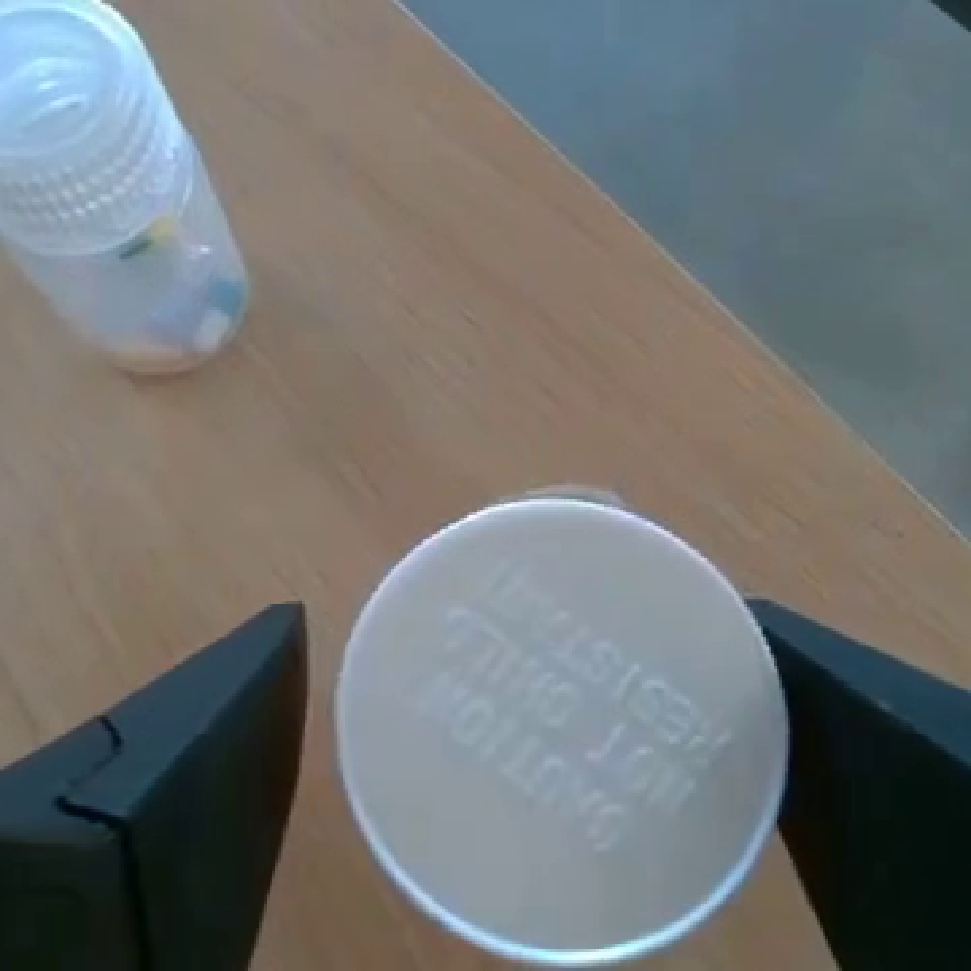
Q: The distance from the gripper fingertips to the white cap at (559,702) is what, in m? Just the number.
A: 0.023
